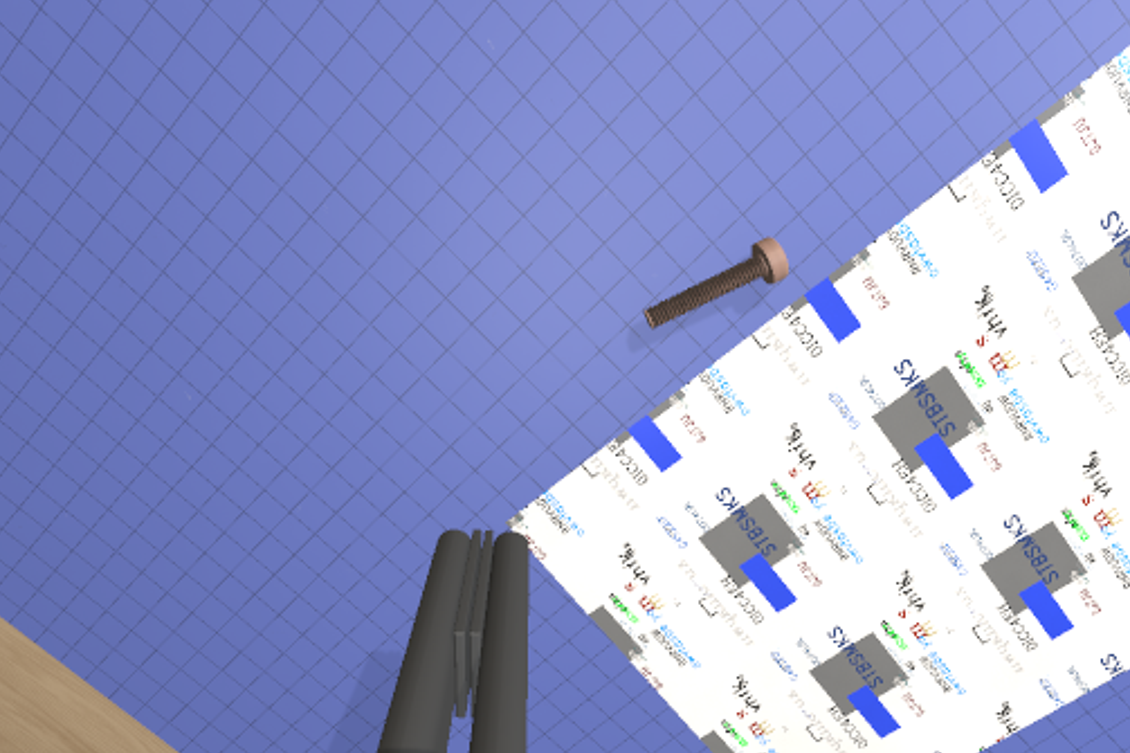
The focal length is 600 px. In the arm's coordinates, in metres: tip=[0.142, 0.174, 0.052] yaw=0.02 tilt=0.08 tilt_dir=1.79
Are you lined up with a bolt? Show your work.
Bolt: at (717, 284)
Going straight down, the gripper lands at: (505, 449)
Error right in the image ≈ 0.071 m
Error up in the image ≈ 0.065 m
Image right, in the arm's axes = (cos(yaw), sin(yaw)) = (cos(0.02), sin(0.02)) = (1.000, 0.020)
Image up, in the arm's axes = (-sin(yaw), cos(yaw)) = (-0.020, 1.000)
Move = error right × image right + error up × image up = 0.071 × (1.000, 0.020) + 0.065 × (-0.020, 1.000) = (0.070, 0.066) m
Goal = tip + move = (0.142, 0.174) + (0.070, 0.066) = (0.212, 0.240) m
Distance to move = √(0.070² + 0.066²) = 0.096 m
Lined up (within 0.02 m)? 0.096 ≥ 0.02, so no
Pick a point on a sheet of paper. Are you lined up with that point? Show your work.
Sheet of paper: at (946, 457)
Going straight down, the gripper lands at: (505, 449)
Error right in the image ≈ 0.166 m
Error up in the image ≈ 0.003 m
Image right, in the arm's axes = (cos(yaw), sin(yaw)) = (cos(0.02), sin(0.02)) = (1.000, 0.020)
Image up, in the arm's axes = (-sin(yaw), cos(yaw)) = (-0.020, 1.000)
Move = error right × image right + error up × image up = 0.166 × (1.000, 0.020) + 0.003 × (-0.020, 1.000) = (0.166, 0.006) m
Goal = tip + move = (0.142, 0.174) + (0.166, 0.006) = (0.308, 0.180) m
Distance to move = √(0.166² + 0.006²) = 0.166 m
Lined up (within 0.02 m)? 0.166 ≥ 0.02, so no
